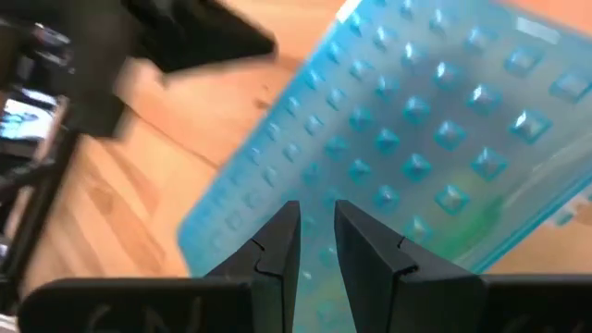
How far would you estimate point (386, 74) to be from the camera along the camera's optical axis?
158mm

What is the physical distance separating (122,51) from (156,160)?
0.25 metres

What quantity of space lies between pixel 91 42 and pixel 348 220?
0.11 m

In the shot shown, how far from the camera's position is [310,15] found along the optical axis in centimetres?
25.5

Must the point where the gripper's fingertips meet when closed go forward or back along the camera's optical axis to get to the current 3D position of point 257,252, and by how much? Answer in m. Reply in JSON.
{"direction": "back", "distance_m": 0.042}

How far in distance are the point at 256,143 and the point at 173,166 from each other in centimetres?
17.2

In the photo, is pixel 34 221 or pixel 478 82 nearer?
pixel 478 82

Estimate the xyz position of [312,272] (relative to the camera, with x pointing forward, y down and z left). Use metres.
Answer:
(0.159, 0.056, -0.009)

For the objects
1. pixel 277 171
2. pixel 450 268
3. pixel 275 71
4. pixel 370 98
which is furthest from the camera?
pixel 275 71

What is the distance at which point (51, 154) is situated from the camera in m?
0.50

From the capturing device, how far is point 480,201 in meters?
0.14

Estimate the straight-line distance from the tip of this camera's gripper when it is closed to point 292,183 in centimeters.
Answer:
7.1

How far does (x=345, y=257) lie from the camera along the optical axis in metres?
0.09

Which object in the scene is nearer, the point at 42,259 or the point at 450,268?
the point at 450,268

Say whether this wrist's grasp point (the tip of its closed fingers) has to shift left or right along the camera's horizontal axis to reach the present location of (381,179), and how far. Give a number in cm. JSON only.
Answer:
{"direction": "right", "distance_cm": 3.5}

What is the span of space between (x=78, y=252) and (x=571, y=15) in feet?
1.80

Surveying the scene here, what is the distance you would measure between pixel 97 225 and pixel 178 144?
18.4 centimetres

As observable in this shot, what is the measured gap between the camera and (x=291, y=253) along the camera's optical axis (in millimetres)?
73

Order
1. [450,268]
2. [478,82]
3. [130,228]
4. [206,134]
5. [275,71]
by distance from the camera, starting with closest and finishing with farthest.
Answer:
[450,268] → [478,82] → [275,71] → [206,134] → [130,228]

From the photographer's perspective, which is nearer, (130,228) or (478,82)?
(478,82)

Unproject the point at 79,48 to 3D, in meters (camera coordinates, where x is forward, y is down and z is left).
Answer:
(0.111, -0.044, 0.080)

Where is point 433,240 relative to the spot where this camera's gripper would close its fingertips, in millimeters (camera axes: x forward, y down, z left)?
(37, 17, -57)

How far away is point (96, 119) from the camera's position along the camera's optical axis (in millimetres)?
131

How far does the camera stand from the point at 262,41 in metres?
0.20

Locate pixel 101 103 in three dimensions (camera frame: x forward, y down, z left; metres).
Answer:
(0.128, -0.027, 0.083)

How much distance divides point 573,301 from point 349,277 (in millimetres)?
60

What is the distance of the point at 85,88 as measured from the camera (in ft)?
0.39
